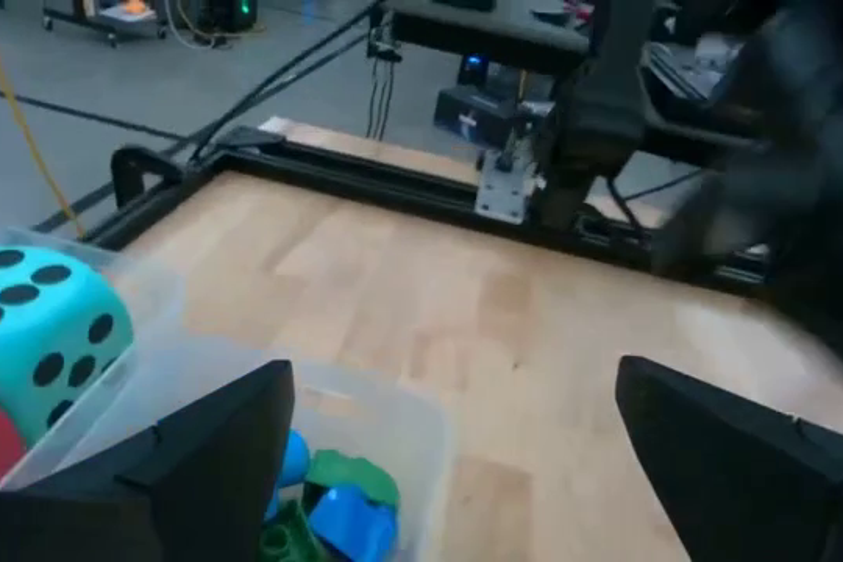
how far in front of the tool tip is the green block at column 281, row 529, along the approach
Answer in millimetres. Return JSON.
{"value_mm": 78}

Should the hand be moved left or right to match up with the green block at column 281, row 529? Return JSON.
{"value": "left"}

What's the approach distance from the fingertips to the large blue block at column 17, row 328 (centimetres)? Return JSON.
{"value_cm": 10.7}

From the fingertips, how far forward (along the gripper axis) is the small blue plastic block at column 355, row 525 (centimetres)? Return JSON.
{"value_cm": 6.2}

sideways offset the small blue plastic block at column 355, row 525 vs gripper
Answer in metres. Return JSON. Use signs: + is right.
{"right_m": -0.031}

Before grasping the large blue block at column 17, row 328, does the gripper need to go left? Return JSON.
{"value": true}

